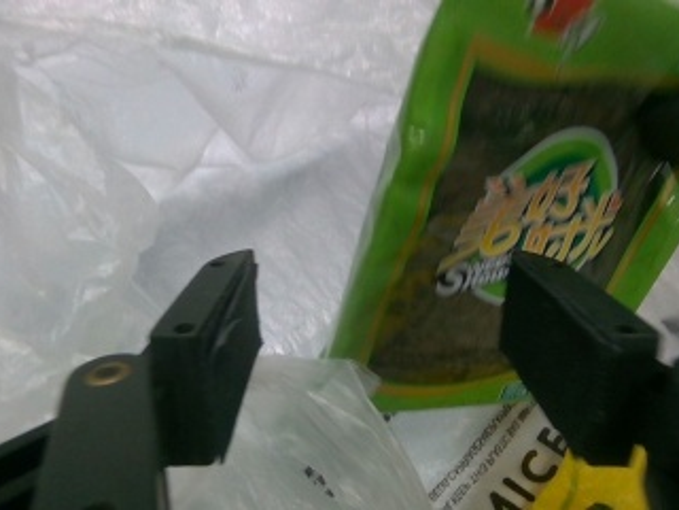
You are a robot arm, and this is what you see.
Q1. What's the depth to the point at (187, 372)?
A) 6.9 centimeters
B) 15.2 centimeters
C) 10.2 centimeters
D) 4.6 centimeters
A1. A

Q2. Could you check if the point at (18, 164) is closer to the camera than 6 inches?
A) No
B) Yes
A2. A

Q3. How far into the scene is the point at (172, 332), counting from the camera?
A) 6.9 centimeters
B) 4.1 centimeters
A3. A

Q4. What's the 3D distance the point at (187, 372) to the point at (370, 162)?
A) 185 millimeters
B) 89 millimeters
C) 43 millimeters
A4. A

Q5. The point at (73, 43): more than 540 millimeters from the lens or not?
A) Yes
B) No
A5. B

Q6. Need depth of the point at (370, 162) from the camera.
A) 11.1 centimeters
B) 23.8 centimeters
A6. B

